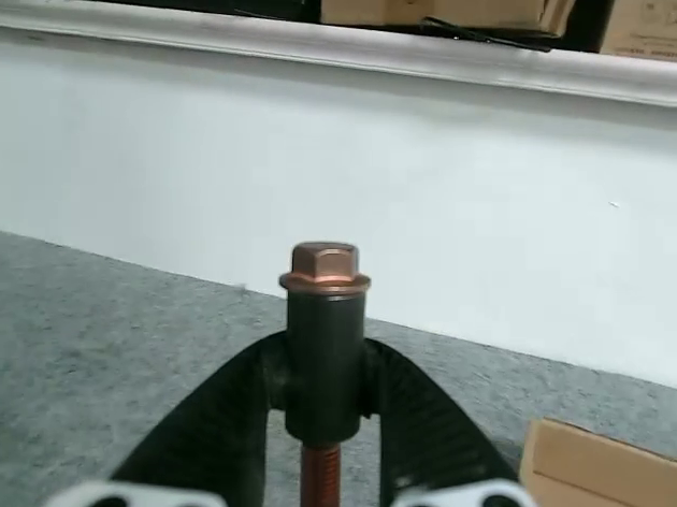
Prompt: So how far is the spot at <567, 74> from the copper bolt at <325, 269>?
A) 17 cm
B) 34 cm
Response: B)

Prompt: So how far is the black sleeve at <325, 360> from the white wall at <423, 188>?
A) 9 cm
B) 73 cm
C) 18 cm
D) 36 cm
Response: D)

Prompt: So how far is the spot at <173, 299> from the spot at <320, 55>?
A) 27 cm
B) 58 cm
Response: A)

